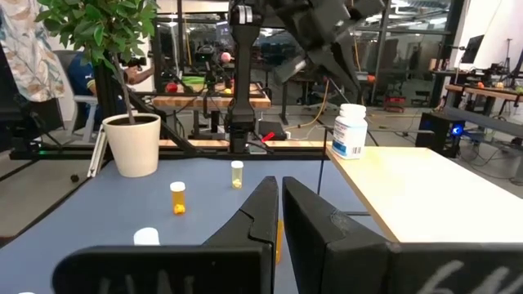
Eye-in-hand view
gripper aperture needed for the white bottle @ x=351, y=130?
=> Probably around 0.053 m.
